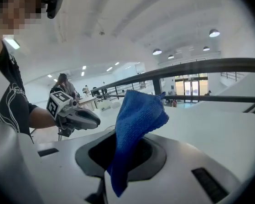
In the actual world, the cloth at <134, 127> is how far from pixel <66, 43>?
4.08 metres
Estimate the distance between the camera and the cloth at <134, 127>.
0.08 metres
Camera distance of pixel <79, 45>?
2.17 metres
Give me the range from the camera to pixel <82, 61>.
2.74 metres
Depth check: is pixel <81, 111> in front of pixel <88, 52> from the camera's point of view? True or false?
true
